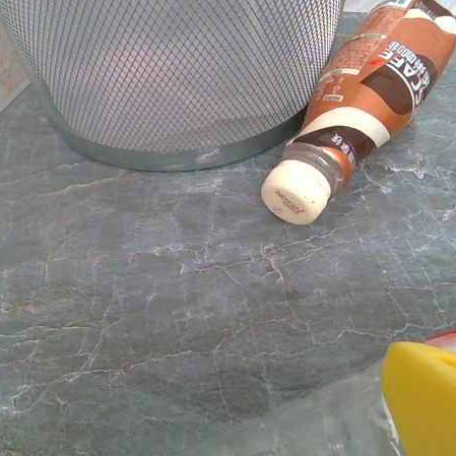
Width across the brown bottle, please. (Unit: cm) Just the number. Answer: 5.1
Estimate how far from the lens the brown bottle is. (Unit: cm) Just the number. Answer: 21.0
